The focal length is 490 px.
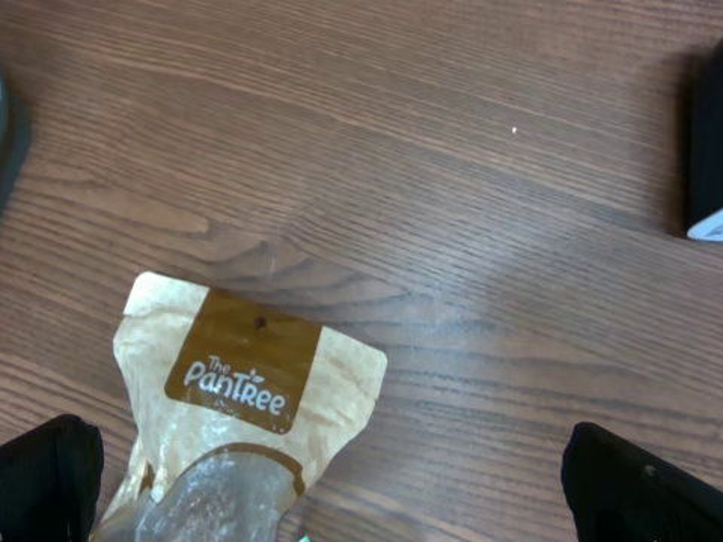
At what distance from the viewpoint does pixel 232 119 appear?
0.313 meters

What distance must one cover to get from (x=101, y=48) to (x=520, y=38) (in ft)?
0.913

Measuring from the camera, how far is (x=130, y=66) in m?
0.316

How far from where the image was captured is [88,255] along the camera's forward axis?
299 millimetres

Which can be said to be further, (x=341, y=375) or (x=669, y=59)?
(x=669, y=59)

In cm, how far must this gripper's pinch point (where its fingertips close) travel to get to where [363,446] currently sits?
20.7

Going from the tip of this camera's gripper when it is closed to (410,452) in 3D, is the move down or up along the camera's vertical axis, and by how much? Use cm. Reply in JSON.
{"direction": "down", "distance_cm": 7.3}

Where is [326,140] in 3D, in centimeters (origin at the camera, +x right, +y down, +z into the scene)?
(-2.3, -8.3, 31.2)

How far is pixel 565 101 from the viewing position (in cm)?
31.9

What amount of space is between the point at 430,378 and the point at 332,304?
73 mm

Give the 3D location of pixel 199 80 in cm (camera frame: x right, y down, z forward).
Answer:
(-10.7, -12.6, 31.6)

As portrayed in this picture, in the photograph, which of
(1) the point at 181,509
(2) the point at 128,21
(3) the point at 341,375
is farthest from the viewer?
(2) the point at 128,21

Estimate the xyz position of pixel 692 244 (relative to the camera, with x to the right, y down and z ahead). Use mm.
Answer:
(199, -16, 309)

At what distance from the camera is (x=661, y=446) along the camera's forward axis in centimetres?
29.3

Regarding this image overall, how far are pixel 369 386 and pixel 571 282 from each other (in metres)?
0.138

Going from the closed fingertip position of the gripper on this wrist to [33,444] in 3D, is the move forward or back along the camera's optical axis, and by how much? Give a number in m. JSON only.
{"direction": "back", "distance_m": 0.019}

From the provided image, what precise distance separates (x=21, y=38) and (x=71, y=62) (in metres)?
0.041

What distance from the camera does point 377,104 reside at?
316 mm

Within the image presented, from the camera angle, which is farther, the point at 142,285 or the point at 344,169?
the point at 344,169

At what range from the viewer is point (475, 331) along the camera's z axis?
0.981ft

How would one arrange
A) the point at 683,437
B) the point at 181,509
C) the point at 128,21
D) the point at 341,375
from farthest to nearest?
the point at 128,21, the point at 683,437, the point at 341,375, the point at 181,509

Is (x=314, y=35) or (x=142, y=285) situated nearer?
(x=142, y=285)

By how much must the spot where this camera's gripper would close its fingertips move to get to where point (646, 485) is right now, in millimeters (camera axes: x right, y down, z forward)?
(50, -2, -20)

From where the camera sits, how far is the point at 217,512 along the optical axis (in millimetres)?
231

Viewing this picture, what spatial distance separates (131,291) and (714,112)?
35.5 cm

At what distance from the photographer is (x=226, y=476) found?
0.237 meters

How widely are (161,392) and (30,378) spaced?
114 millimetres
